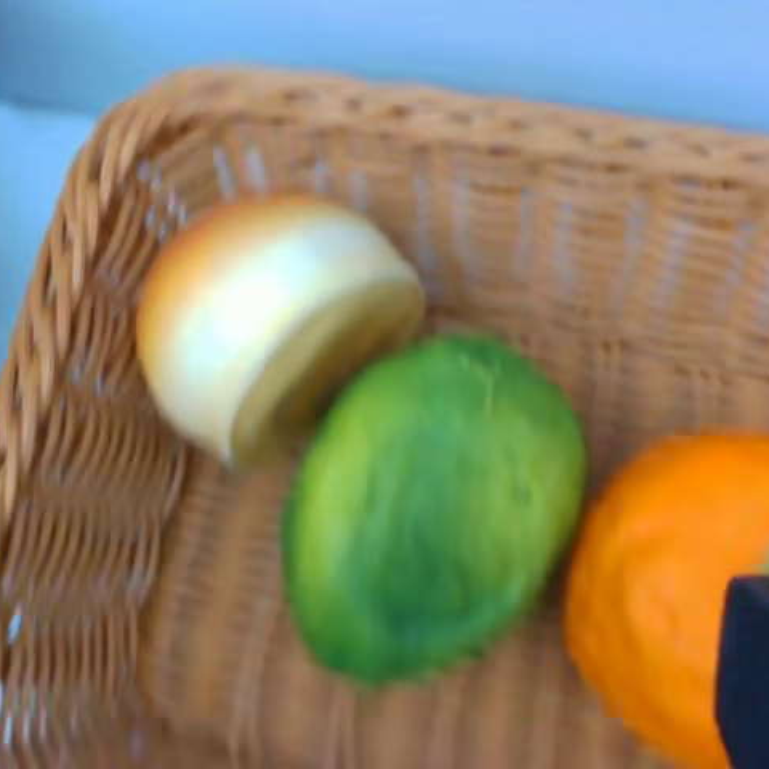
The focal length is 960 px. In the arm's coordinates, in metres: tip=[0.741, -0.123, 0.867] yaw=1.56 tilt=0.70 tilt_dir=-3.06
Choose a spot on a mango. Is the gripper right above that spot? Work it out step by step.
Mango: pixel (430, 500)
Going straight down, the gripper lands at: (367, 664)
Offset right in the picture ~ 0.015 m
Offset up in the picture ~ 0.033 m
Picture right, in the arm's axes = (cos(yaw), sin(yaw)) = (cos(1.56), sin(1.56)) = (0.011, 1.000)
Picture up, in the arm's axes = (-sin(yaw), cos(yaw)) = (-1.000, 0.011)
Move = offset right * picture right + offset up * picture up = 0.015 * (0.011, 1.000) + 0.033 * (-1.000, 0.011) = (-0.033, 0.015) m
Goal = tip + move = (0.741, -0.123) + (-0.033, 0.015) = (0.708, -0.108) m
Distance to move = sqrt((-0.033)**2 + 0.015**2) = 0.036 m
Lined up (within 0.02 m)? 0.036 >= 0.02, so no
